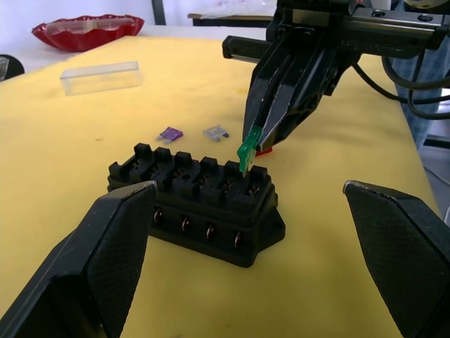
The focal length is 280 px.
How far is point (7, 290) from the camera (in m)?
0.124
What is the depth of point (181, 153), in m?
0.161
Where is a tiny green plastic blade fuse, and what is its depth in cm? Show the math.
Location: (247, 151)
Edges: (240, 164), (260, 128)
Size in the image = √((260 - 240)² + (164 - 128)²) = 41 px
True size ≈ 1.9 cm
Depth = focal length · true size / size in the image = 280 · 1.9 / 41 = 13.0 cm
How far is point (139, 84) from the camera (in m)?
0.357
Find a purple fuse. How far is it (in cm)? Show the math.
Location: (171, 134)
Edges: (158, 140), (177, 130)
Size in the image = √((177 - 158)² + (140 - 130)²) = 21 px
True size ≈ 1.9 cm
Depth = focal length · true size / size in the image = 280 · 1.9 / 21 = 25.3 cm
